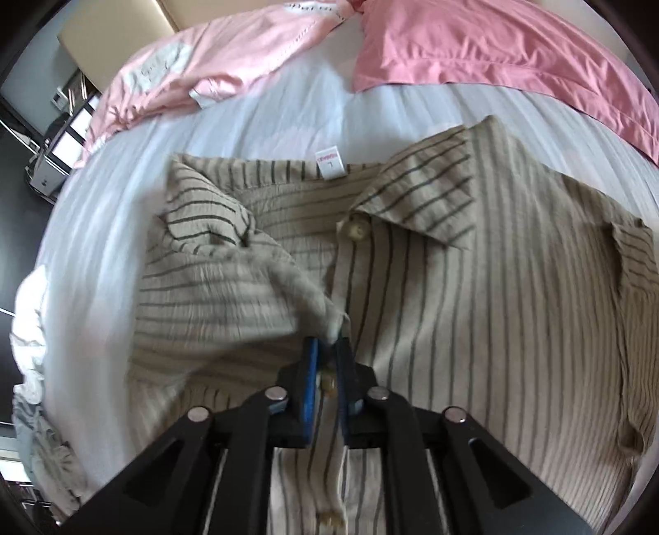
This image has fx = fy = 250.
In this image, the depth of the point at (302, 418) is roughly 7.1 centimetres.
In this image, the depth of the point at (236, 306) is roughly 13.6 centimetres.
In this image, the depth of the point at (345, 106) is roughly 21.9 centimetres.
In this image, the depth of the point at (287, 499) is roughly 12.1 centimetres.
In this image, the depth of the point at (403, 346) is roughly 13.2 centimetres.
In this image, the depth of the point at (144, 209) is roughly 24.5 centimetres.
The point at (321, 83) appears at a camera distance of 24.0 centimetres.
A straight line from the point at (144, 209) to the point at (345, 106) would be 25.9 centimetres long.
